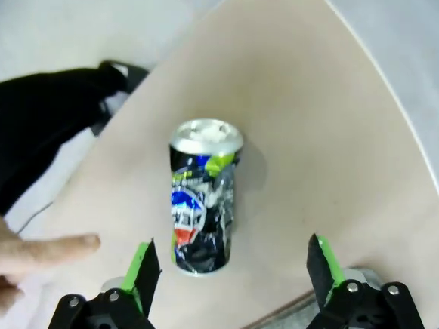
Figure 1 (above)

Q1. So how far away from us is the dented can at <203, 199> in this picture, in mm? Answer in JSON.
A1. {"result_mm": 187}

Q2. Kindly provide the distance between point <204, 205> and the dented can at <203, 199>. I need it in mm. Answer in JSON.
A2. {"result_mm": 5}

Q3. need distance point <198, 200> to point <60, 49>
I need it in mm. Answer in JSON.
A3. {"result_mm": 1231}

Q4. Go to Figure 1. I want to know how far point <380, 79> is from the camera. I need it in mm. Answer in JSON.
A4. {"result_mm": 184}

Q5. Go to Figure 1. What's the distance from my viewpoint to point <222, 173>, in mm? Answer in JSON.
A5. {"result_mm": 183}

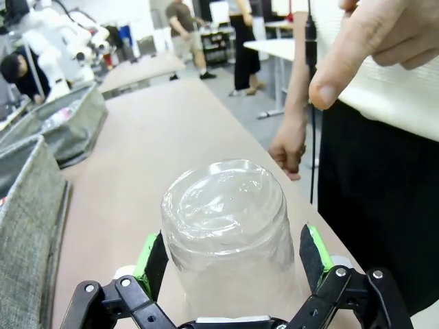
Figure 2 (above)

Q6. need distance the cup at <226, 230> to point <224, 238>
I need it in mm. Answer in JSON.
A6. {"result_mm": 4}

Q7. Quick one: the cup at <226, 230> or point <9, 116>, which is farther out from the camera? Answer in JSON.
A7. {"result": "point <9, 116>"}

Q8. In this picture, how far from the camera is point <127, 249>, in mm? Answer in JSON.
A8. {"result_mm": 228}

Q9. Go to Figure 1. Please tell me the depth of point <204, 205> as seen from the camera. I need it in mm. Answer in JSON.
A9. {"result_mm": 189}

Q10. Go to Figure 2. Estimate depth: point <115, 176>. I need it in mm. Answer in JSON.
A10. {"result_mm": 341}

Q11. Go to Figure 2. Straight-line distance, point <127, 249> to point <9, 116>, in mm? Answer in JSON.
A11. {"result_mm": 2176}

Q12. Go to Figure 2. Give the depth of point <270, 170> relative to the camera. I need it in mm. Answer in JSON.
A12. {"result_mm": 298}

